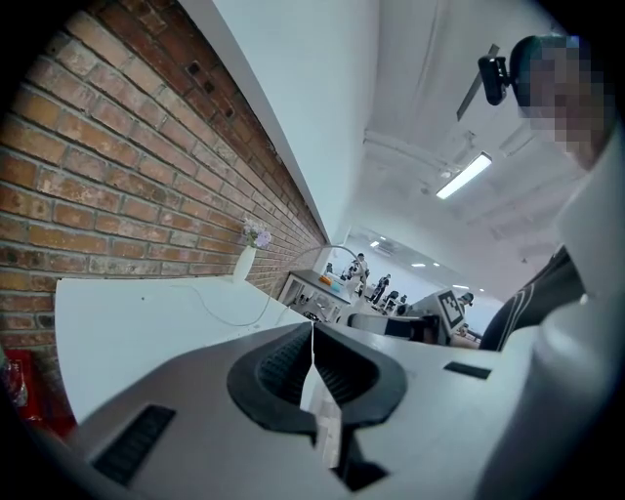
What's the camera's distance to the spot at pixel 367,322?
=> 161 millimetres.
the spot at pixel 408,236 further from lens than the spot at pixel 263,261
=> Yes
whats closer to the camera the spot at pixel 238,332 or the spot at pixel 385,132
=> The spot at pixel 238,332.
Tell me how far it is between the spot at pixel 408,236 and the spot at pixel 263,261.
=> It's about 3454 millimetres.
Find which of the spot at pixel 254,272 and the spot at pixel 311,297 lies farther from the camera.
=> It would be the spot at pixel 311,297.
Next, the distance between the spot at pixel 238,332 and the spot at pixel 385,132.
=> About 2482 millimetres apart.
